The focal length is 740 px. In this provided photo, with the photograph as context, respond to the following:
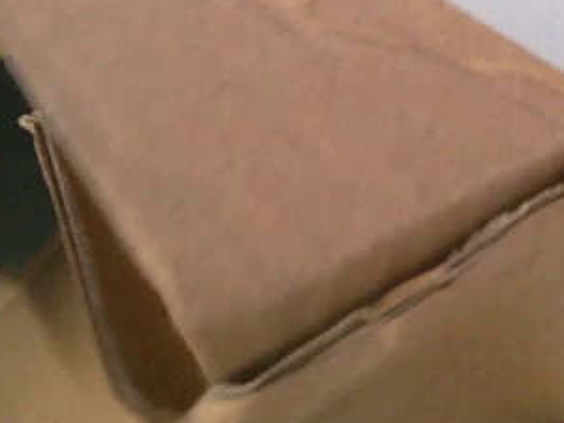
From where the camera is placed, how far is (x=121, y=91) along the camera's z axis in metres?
0.072

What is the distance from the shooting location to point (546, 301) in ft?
0.237

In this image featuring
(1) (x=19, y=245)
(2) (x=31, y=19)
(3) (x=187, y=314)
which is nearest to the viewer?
(3) (x=187, y=314)

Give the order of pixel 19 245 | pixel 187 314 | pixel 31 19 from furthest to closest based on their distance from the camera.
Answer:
pixel 19 245 → pixel 31 19 → pixel 187 314

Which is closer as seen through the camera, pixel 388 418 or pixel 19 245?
pixel 388 418

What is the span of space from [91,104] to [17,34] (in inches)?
0.61

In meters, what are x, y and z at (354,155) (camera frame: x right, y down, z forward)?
(0.006, -0.005, 0.063)

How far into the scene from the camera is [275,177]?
0.062 meters

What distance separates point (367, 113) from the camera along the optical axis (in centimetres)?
6.6

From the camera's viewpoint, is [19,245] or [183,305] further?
[19,245]

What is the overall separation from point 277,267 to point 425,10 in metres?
0.037

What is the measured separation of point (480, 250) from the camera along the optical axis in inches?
2.44

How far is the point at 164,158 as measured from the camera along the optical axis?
2.55 inches

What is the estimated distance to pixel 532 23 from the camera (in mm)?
236

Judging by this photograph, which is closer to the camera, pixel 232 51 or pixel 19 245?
pixel 232 51

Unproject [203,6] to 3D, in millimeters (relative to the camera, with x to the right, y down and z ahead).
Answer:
(-8, -22, 80)

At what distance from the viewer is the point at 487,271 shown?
6.3 cm

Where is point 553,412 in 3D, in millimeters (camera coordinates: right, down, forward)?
(35, 26, 91)

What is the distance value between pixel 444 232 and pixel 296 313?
0.014m

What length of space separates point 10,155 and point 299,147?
0.421ft

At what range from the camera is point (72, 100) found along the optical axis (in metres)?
0.072
